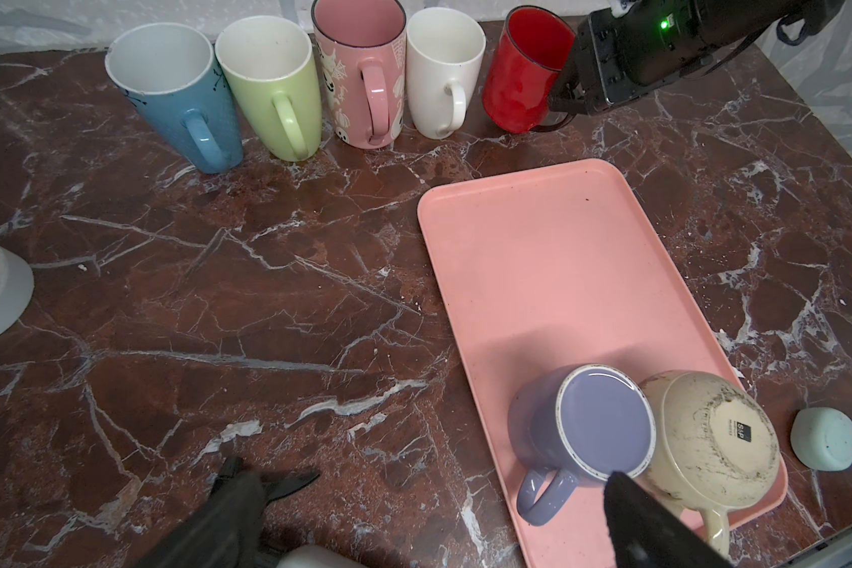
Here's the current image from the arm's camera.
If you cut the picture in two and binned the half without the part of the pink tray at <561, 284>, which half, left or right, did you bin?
Left
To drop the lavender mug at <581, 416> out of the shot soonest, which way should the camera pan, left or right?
Left
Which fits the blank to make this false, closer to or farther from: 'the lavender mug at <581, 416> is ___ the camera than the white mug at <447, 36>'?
Farther from
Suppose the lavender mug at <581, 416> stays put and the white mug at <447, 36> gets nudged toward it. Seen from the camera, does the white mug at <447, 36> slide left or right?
Right
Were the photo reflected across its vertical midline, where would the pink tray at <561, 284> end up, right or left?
Left
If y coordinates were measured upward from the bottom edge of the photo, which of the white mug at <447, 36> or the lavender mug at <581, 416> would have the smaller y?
The lavender mug
